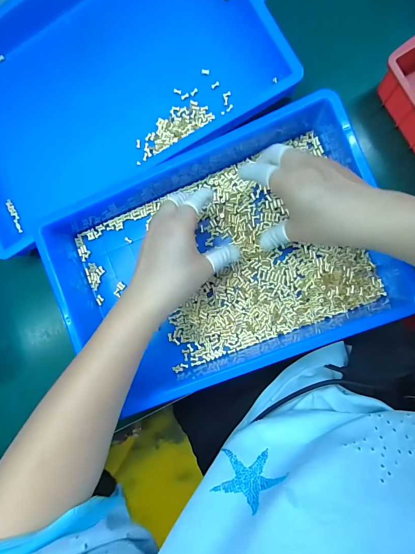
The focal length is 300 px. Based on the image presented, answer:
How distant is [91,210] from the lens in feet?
1.314

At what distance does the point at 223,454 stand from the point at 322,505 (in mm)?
110

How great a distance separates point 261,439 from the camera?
33.1 centimetres

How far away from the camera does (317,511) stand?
0.750 feet

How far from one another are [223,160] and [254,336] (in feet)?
0.725

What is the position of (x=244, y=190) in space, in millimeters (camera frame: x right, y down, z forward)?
(45, -106, 371)

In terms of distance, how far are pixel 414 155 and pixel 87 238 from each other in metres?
0.416

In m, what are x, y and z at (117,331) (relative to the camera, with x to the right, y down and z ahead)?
(-0.076, 0.046, 0.259)

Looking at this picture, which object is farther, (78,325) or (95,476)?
(78,325)

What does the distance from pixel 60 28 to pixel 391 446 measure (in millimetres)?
627

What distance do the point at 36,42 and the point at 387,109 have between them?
0.474 m

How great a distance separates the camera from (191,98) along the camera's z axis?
1.250 feet

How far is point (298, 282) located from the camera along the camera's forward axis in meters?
0.363

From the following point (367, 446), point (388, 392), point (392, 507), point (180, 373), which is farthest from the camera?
point (180, 373)

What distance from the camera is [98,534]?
245mm

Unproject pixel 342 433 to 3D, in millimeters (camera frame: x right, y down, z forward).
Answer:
(129, 150, 290)

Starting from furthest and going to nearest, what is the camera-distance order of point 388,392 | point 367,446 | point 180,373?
point 180,373, point 388,392, point 367,446

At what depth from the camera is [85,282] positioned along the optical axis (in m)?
0.404

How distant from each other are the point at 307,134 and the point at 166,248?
233 millimetres

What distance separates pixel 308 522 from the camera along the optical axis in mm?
224

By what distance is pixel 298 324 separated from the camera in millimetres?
359

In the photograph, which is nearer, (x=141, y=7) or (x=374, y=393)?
(x=374, y=393)

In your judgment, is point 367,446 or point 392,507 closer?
point 392,507
